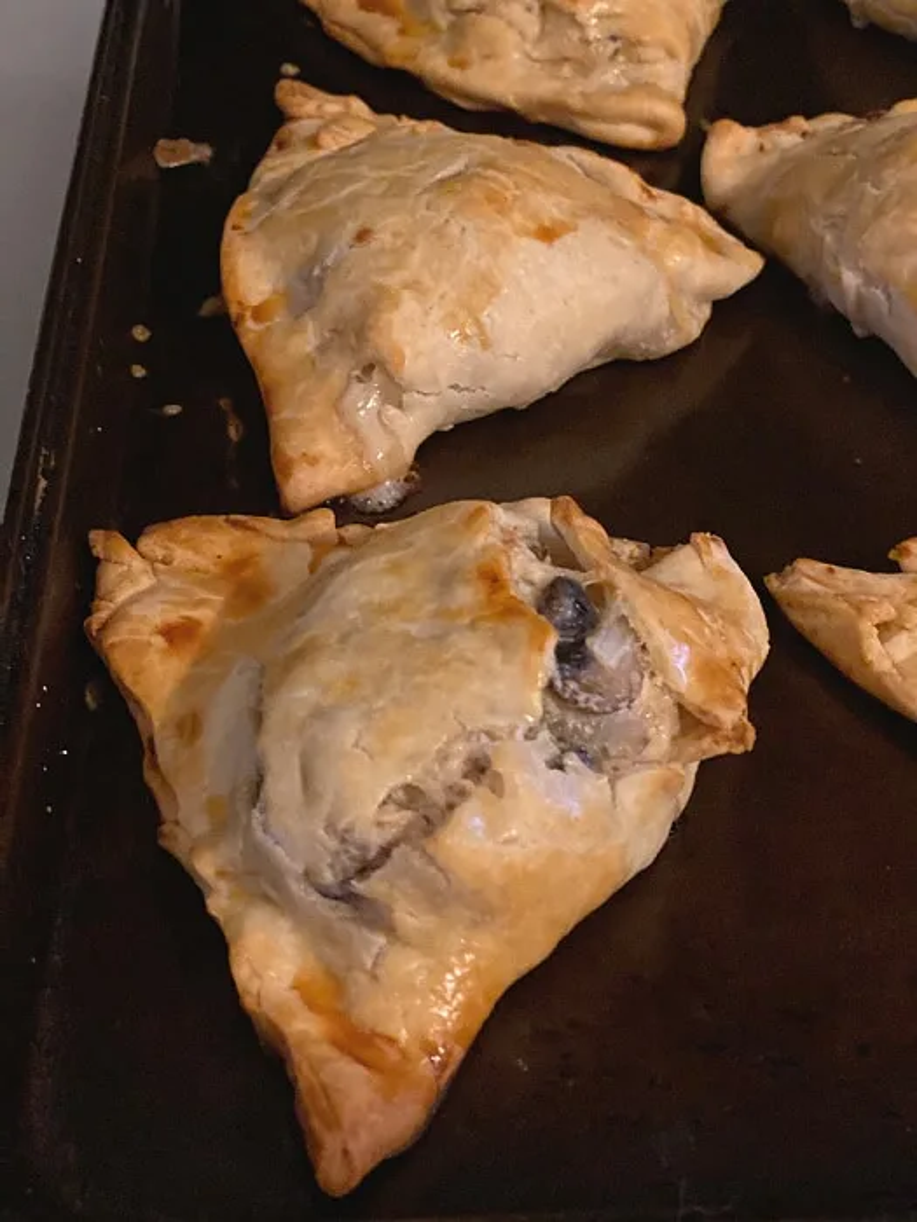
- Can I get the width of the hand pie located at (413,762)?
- Roughly 110 millimeters.
